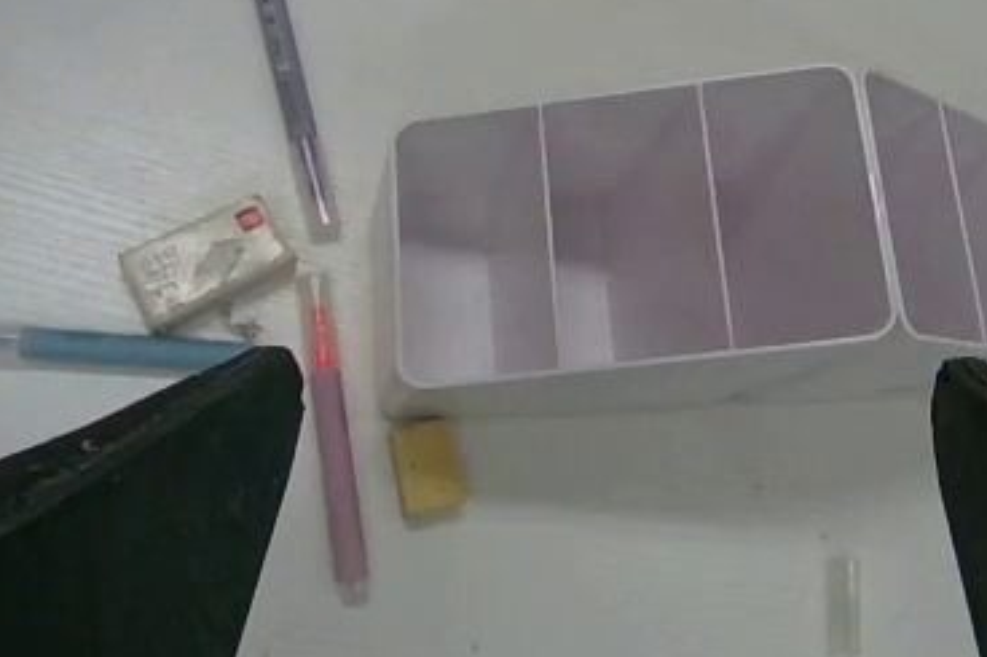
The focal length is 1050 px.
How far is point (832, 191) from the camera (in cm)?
34.9
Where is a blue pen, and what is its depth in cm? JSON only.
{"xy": [57, 347], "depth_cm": 35.6}
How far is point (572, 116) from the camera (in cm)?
36.2
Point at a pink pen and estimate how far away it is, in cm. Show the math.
Pixel: (331, 427)
Opposite edges: (310, 275), (355, 599)
Size in pixels = √((355 − 310)² + (599 − 275)²) = 327 px
Physical size ≈ 12.0 cm
Distance from the camera = focal length × physical size ÷ size in pixels = 1050 × 12.0 ÷ 327 = 38.5 cm
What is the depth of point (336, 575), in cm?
37.0
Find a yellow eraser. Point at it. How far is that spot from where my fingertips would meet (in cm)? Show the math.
Where the fingertips would meet: at (611, 374), depth ≈ 14.9 cm
Yellow eraser: at (427, 467), depth ≈ 38.5 cm
Ahead = object depth − fingertip depth = 38.5 − 14.9 = 23.6 cm
Right of the fingertips ≈ -7.6 cm
Down from the fingertips ≈ 6.1 cm
Distance = √(ahead² + right² + down²) = √(23.6² + (-7.6)² + 6.1²) = 25.5 cm
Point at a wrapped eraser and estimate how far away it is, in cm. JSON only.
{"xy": [205, 261], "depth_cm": 37.4}
